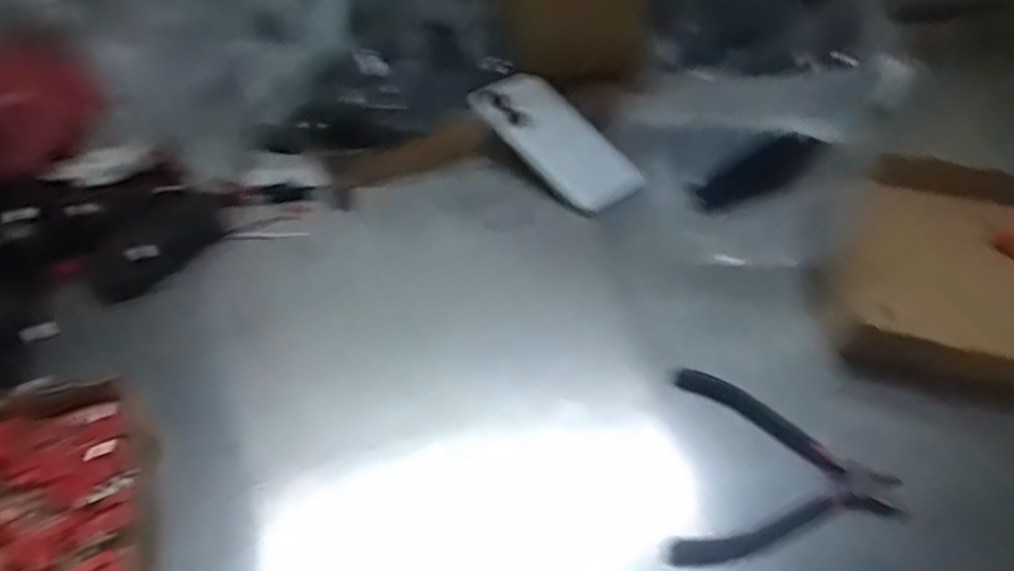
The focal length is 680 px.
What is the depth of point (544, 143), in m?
0.62
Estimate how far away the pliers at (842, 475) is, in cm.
42.0
